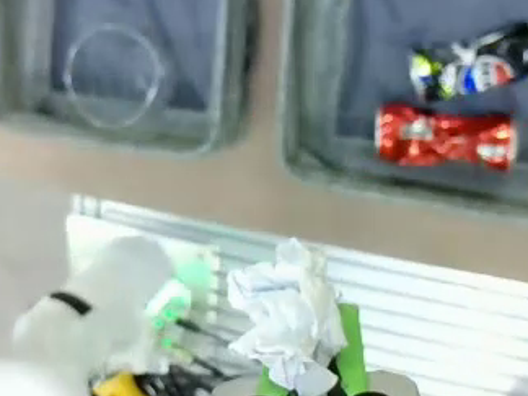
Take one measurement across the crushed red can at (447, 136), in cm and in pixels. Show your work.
Physical size ~ 12.2 cm
Opposite edges: (376, 133), (516, 140)
Apparent size = sqrt((516 - 376)**2 + (140 - 133)**2) = 140 px
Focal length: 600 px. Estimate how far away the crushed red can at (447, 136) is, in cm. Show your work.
Distance = focal length * physical size / apparent size = 600 * 12.2 / 140 = 52.3 cm
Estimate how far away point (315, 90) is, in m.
0.559
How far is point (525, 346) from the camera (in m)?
0.742
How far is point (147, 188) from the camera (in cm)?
65.5
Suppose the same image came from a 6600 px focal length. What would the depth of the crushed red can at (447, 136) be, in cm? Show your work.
Distance = focal length * physical size / apparent size = 6600 * 12.2 / 140 = 575.1 cm
